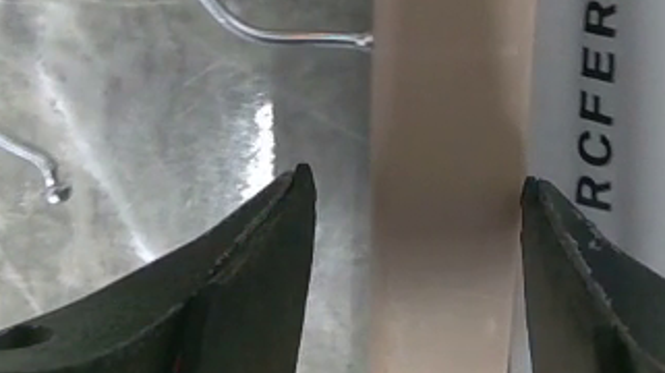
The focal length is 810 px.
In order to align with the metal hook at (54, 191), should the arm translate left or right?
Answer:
Left
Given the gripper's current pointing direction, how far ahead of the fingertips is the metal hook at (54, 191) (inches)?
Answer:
About 0.4 inches
